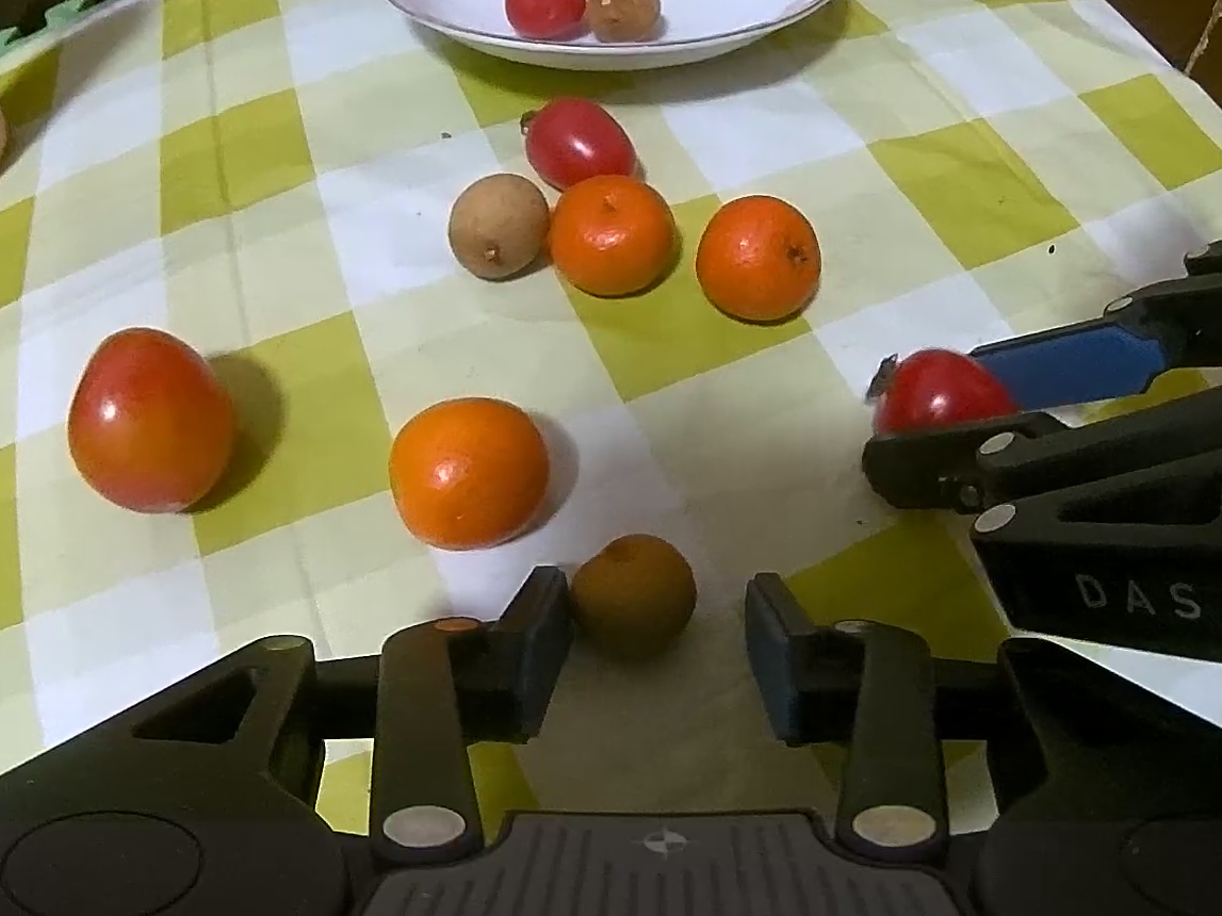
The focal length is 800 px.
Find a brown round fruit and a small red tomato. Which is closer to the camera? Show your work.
Brown round fruit: at (633, 593), depth: about 15.1 cm
Small red tomato: at (544, 2), depth: about 24.2 cm
Compare the depths: 15.1 < 24.2
Answer: brown round fruit
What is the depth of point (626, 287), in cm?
20.6
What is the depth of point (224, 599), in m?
0.160
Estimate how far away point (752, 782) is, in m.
0.152
